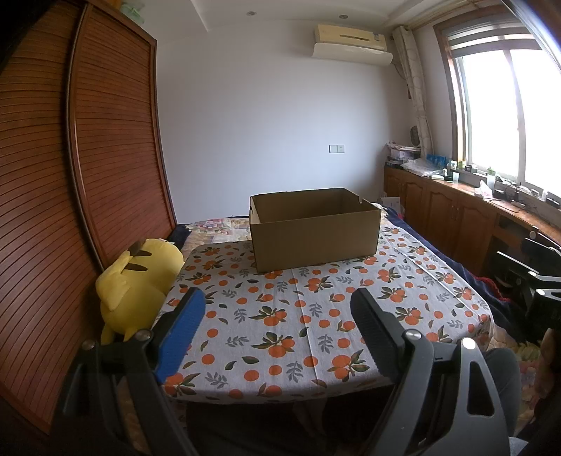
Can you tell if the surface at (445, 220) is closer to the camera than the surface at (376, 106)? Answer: Yes
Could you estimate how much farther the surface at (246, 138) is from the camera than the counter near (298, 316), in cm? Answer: 167.5 centimetres
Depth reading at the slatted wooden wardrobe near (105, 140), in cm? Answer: 60.7 centimetres
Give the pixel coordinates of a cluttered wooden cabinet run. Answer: (438, 218)
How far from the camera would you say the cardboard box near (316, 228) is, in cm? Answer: 46.0 centimetres
